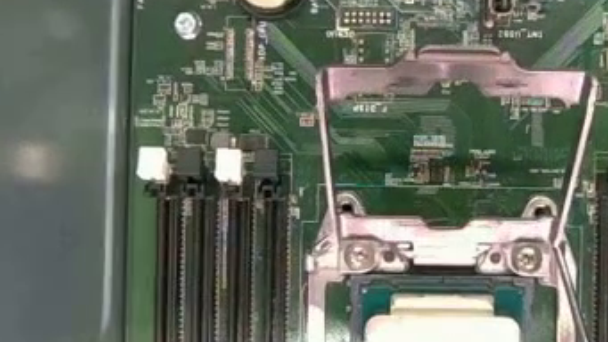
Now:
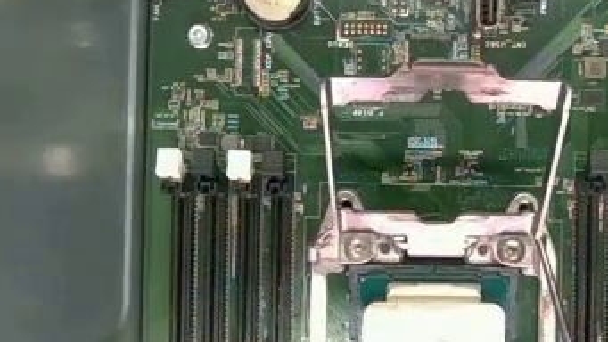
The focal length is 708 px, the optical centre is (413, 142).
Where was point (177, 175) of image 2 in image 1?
[161, 176]
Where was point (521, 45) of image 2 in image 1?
[537, 34]
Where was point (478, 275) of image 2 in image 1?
[491, 285]
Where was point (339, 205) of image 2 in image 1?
[339, 209]
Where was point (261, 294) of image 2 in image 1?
[253, 306]
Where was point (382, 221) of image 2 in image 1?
[386, 227]
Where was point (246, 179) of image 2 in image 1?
[237, 180]
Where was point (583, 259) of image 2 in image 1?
[606, 268]
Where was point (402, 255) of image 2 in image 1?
[407, 264]
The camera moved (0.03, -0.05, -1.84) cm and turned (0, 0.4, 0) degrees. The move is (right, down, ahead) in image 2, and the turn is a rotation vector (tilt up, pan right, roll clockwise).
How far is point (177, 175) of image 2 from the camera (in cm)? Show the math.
Match in image 1: (161, 176)
Lens distortion: small
With the camera's turn undone = (161, 176) rotated by (0, -0.4, 0) degrees = (155, 176)
Disparity in x = 155 - 177 = -22 px
Pixels from centre = 155 - 413 = -258 px
Depth = (focal length * move right - pixels from centre * move ahead) / disparity = (708 * 0.03 - (-258) * (-1.84)) / (-22) = (21.24 - 474.72) / (-22) = -453.48 / (-22) = 20.6 cm
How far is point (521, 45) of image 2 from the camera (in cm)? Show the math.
Match in image 1: (537, 34)
Lens distortion: small
With the camera's turn undone = (537, 34) rotated by (0, -0.4, 0) degrees = (532, 34)
Disparity in x = 532 - 521 = 11 px
Pixels from centre = 532 - 413 = 119 px
Depth = (focal length * move right - pixels from centre * move ahead) / disparity = (708 * 0.03 - 119 * (-1.84)) / 11 = (21.24 - (-218.96)) / 11 = 240.2 / 11 = 21.8 cm
